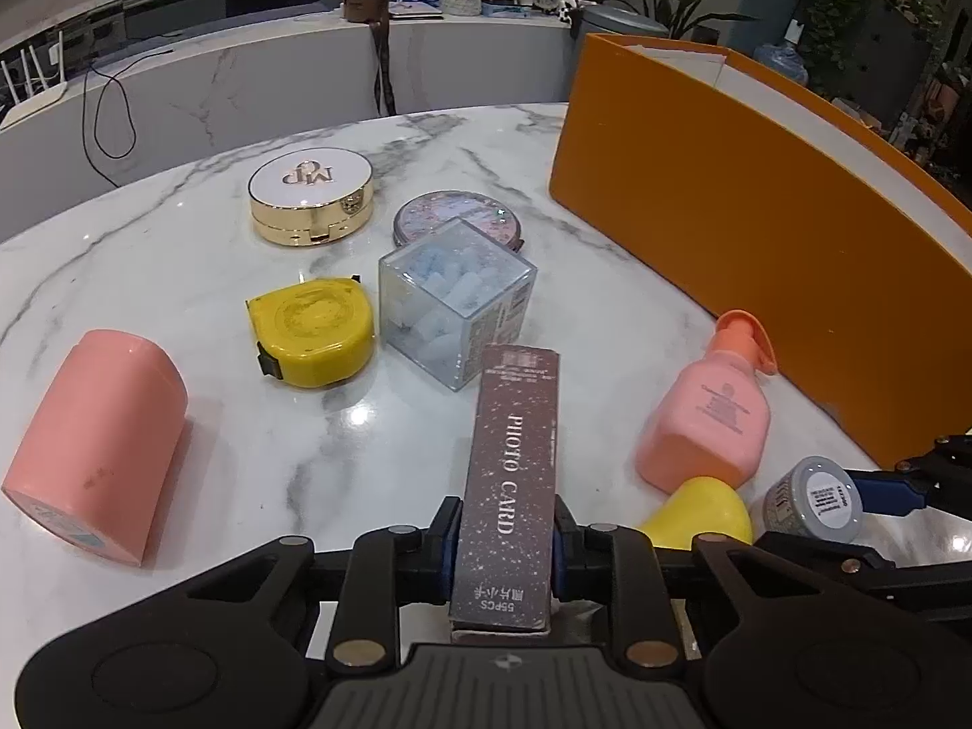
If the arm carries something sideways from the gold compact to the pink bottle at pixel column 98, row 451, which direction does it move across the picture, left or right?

left

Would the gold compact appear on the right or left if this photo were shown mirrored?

right

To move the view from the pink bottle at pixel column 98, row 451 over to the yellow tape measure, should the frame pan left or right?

right

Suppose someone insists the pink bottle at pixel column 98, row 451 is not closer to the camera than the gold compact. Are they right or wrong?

wrong

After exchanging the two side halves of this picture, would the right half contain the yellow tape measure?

yes

